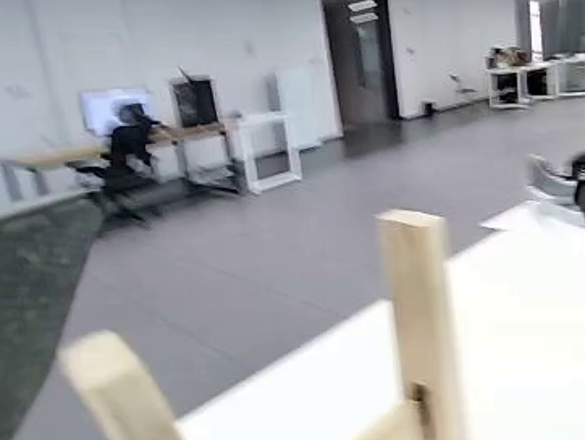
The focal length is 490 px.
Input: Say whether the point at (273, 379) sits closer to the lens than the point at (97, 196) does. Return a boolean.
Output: false
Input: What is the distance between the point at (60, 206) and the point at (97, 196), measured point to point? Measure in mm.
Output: 14
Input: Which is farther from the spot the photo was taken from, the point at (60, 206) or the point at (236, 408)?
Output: point at (236, 408)
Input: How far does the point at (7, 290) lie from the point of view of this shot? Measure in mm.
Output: 67
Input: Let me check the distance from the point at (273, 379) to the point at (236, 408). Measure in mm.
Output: 50
